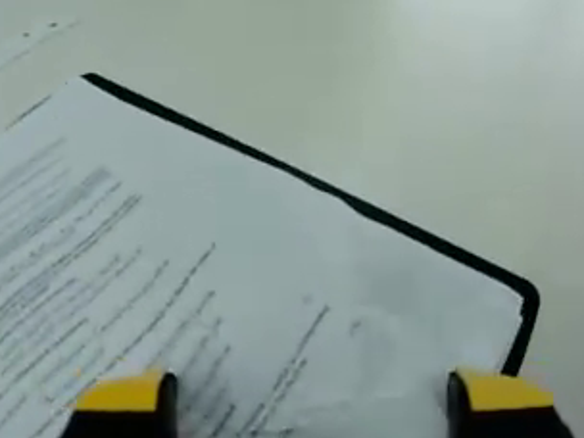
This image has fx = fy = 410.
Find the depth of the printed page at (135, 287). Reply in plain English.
That's 0.146m.

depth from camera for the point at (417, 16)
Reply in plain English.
About 0.326m from the camera.

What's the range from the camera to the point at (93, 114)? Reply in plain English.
Roughly 0.221m.

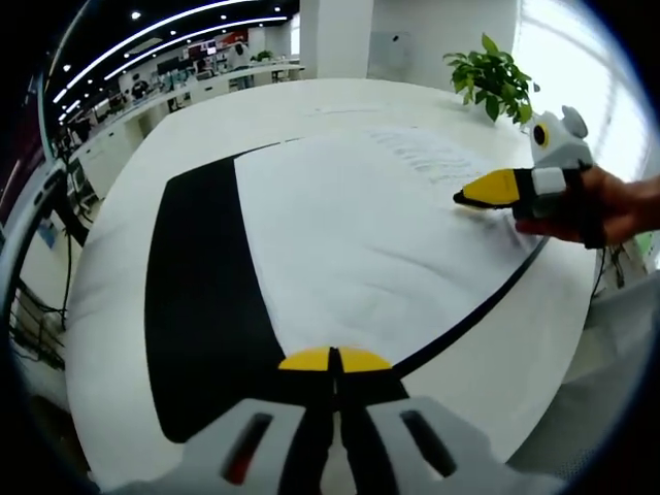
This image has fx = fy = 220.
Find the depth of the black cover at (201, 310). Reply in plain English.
That's 0.133m.

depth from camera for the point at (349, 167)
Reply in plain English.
About 0.239m from the camera.

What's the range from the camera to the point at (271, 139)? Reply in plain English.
Roughly 0.304m.

